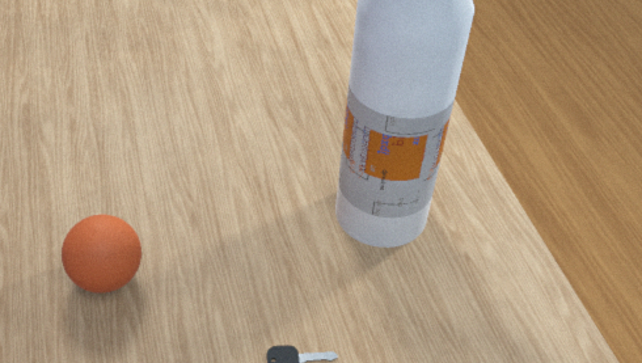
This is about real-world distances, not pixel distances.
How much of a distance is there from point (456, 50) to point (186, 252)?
300mm

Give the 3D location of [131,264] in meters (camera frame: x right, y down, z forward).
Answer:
(-0.156, 0.068, 0.650)

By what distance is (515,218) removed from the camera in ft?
2.525

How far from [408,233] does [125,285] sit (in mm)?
256

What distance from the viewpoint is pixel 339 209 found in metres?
0.738

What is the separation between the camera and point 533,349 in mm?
663

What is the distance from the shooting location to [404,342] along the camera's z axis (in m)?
0.659

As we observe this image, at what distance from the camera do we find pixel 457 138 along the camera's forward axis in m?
0.849

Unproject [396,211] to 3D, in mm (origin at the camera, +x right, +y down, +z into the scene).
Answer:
(66, 26, 699)

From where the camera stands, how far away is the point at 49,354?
2.065ft

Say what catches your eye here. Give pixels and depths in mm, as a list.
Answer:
- bottle (402,80): 599 mm
- ball (101,253): 632 mm
- key (292,359): 637 mm

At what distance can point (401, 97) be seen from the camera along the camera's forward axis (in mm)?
610

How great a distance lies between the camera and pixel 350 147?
676 millimetres

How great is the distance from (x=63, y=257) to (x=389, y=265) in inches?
11.14

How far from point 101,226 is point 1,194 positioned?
6.58 inches
